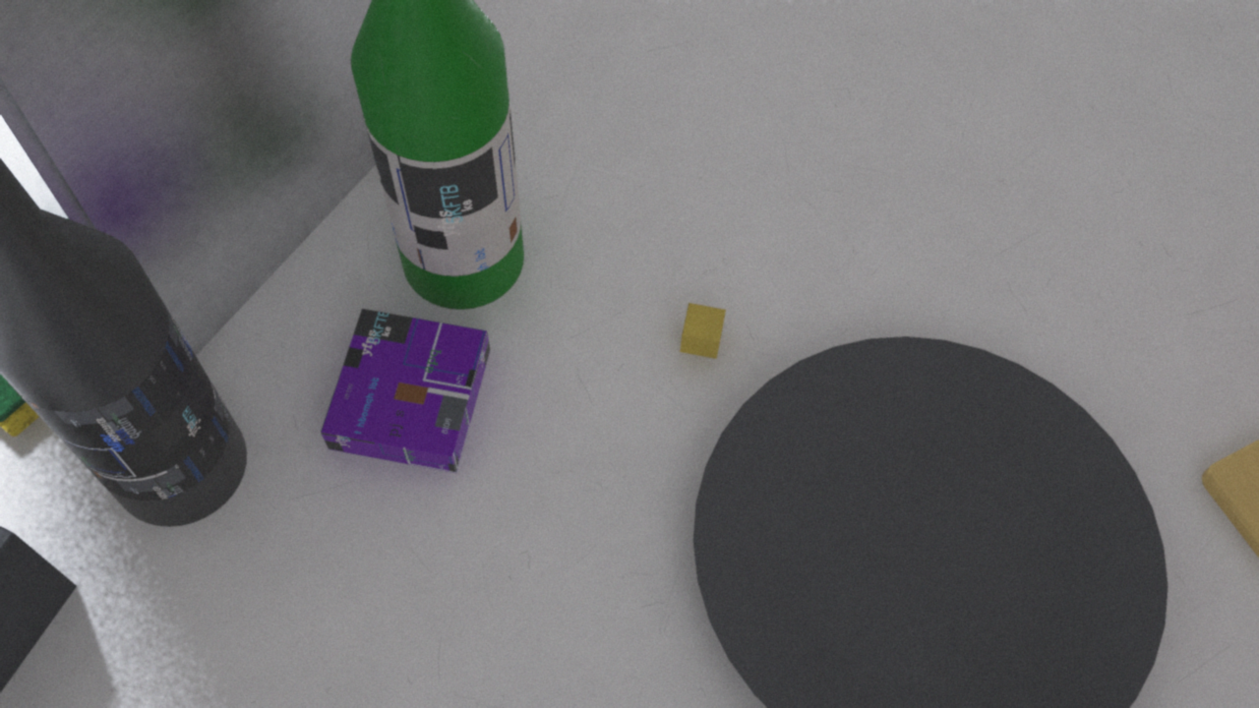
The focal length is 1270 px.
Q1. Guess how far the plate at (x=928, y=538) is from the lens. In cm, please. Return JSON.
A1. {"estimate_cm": 71.1}

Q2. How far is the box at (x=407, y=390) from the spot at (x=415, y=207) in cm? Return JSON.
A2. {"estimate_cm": 10.7}

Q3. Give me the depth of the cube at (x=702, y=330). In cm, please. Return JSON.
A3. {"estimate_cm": 74.8}

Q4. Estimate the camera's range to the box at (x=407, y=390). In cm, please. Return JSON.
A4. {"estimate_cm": 72.3}

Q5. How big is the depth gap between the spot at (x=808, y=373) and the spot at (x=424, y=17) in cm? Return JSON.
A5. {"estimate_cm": 15.5}

